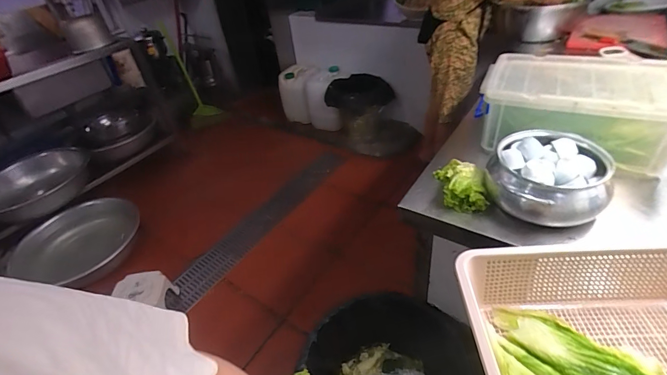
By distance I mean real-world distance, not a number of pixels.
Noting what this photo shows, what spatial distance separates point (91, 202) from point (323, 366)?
5.090ft

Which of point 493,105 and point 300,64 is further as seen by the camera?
point 300,64

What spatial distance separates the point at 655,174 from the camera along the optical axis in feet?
2.298

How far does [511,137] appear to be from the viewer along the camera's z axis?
736 mm

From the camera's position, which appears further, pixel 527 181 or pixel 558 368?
pixel 527 181

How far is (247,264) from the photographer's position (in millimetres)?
1708

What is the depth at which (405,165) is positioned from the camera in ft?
6.271

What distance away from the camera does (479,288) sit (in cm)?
50.7

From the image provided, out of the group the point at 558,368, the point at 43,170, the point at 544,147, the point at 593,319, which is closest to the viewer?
the point at 558,368

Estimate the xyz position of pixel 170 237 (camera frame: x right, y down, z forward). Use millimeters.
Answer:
(-903, 277, 1928)

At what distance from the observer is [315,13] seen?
83.41 inches

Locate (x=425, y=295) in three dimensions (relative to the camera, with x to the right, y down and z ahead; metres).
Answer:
(0.251, 0.296, 0.950)

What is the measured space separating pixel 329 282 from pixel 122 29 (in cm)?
196.5

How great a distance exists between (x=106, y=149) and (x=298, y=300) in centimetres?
135.9

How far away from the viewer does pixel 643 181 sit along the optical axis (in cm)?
71.9

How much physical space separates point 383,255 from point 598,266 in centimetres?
116.4

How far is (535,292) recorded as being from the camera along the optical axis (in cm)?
49.9

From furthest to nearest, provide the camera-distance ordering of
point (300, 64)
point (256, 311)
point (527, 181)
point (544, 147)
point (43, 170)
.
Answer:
point (300, 64) > point (43, 170) > point (256, 311) > point (544, 147) > point (527, 181)

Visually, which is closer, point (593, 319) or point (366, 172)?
point (593, 319)

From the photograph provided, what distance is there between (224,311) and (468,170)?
3.999ft

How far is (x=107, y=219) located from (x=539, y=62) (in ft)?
6.612

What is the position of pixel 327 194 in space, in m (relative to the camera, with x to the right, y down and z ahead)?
(-0.032, 0.040, 2.008)

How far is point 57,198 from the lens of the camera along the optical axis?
5.975 feet
